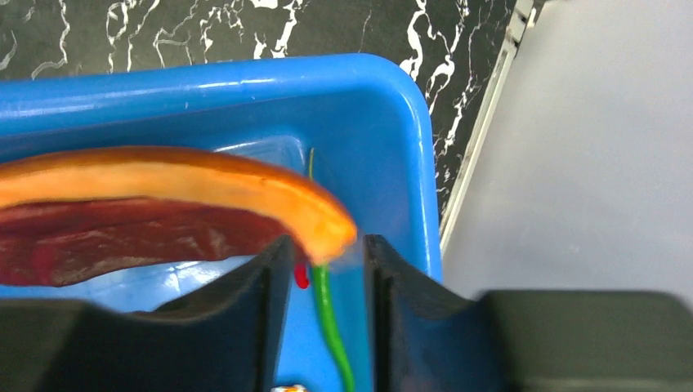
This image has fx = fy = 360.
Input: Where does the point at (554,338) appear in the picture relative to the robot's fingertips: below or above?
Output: Below
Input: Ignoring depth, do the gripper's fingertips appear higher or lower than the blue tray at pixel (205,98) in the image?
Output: Lower
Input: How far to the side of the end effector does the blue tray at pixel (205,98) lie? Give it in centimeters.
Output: Left by 5.0 cm
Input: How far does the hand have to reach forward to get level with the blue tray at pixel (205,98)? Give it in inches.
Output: 1.8 in
